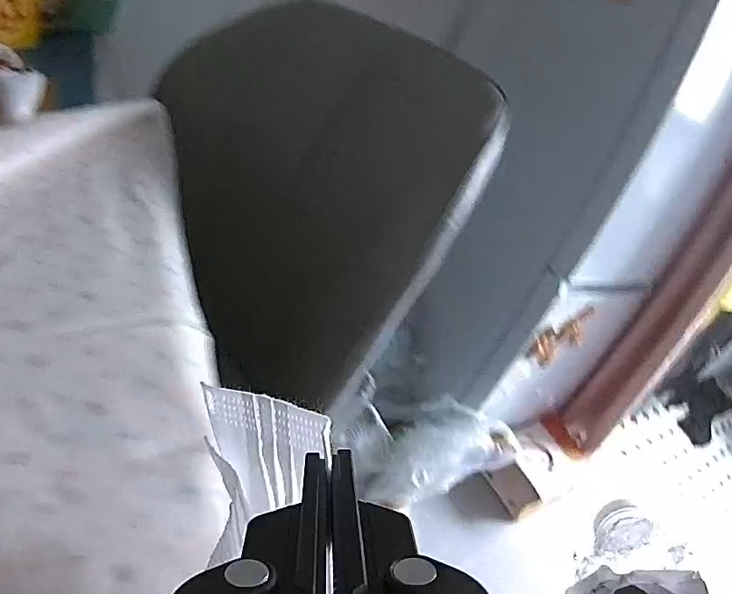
Estimate depth: the point at (630,412). (Unit: centimetres)

127.8

i need the depth for the point at (138,17)
(Unit: centimetres)

80.3

The point at (577,191) — depth? (Unit: centimetres)

90.6

how far away is the point at (708,181) from the point at (630,412)
(Unit: centimetres)

62.4

depth check: the point at (266,167) vs the point at (87,390), which is farther

point at (266,167)

Estimate the camera's range to the point at (708,181). (Unit: centimetres)

98.3

